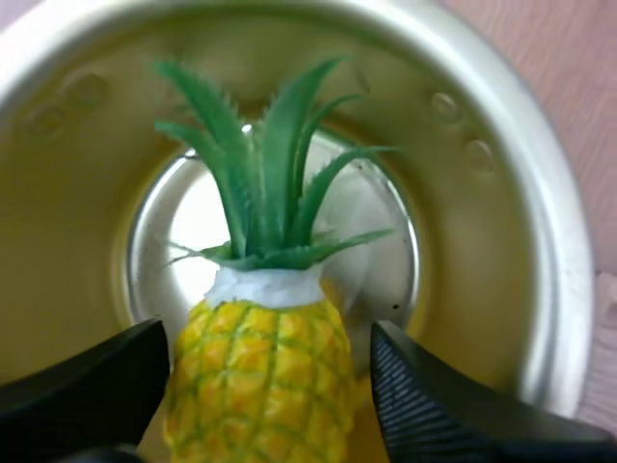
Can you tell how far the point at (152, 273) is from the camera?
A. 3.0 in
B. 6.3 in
B. 6.3 in
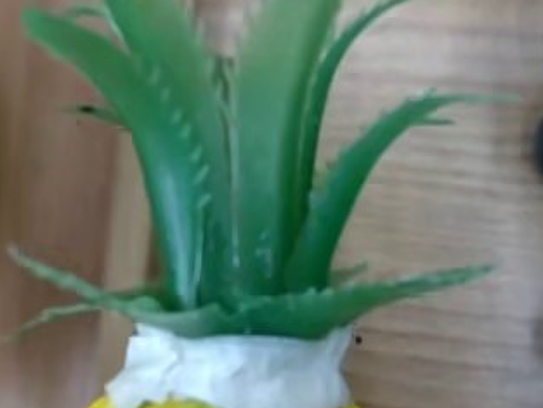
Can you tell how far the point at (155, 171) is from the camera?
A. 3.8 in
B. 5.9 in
A. 3.8 in
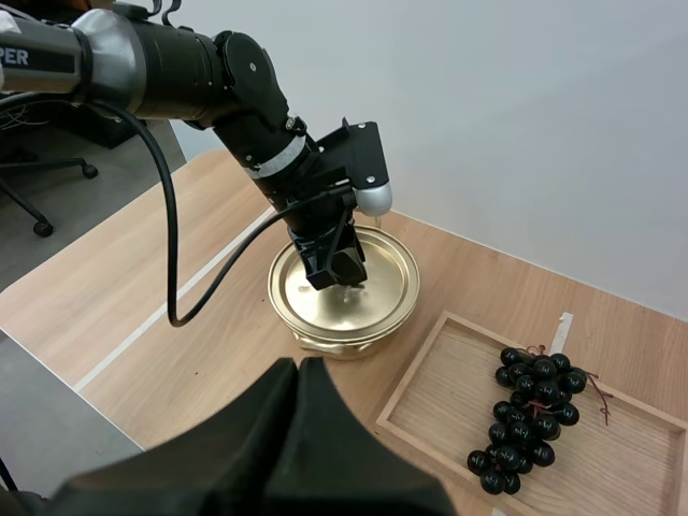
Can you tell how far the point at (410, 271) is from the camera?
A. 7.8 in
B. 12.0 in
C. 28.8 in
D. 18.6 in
D. 18.6 in
